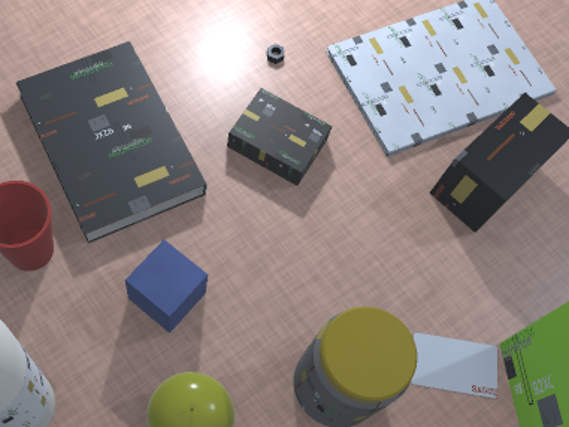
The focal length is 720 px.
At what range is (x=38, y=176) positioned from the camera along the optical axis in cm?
76.1

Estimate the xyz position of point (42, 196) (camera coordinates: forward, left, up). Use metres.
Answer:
(0.659, 0.227, 0.017)

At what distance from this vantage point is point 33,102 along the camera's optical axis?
77.0 cm

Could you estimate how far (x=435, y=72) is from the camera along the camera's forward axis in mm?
881

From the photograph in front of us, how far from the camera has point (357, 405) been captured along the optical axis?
592mm

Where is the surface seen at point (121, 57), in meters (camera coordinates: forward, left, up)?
(0.810, 0.184, 0.176)

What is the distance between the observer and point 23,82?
0.778 m

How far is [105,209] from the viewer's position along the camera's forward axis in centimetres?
72.8

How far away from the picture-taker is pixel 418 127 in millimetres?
844

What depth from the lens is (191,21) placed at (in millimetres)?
877

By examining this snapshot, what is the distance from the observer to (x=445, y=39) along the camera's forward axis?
904 millimetres

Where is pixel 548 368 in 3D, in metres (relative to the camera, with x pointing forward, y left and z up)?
(0.667, -0.235, -0.139)
